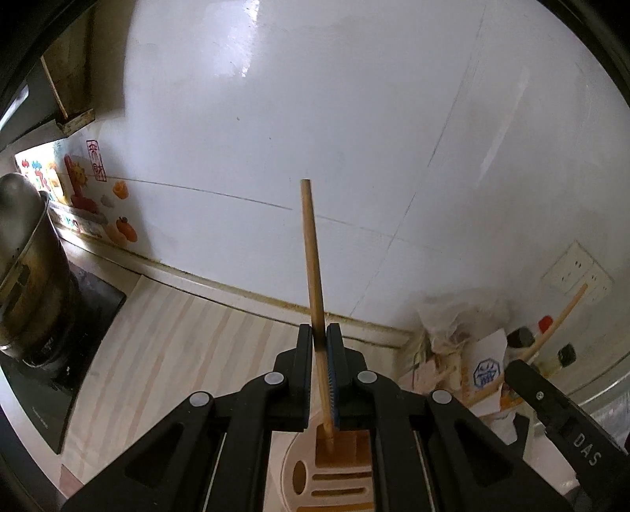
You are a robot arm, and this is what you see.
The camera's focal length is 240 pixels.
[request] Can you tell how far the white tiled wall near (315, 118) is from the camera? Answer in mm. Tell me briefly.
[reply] The depth is 184 mm.
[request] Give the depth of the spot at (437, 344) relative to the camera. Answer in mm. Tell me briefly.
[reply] I'd say 290 mm.
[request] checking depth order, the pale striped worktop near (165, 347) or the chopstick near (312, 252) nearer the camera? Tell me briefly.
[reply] That's the chopstick.
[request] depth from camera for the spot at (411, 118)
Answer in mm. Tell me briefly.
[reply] The spot at (411, 118) sits about 166 mm away.
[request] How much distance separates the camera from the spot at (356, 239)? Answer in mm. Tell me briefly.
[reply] Approximately 277 mm.
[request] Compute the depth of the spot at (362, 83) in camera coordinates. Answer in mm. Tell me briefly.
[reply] Roughly 153 mm.
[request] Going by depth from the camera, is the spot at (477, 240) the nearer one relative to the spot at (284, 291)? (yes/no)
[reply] Yes
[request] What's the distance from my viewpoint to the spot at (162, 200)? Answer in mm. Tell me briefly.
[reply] The spot at (162, 200) sits about 281 mm away.
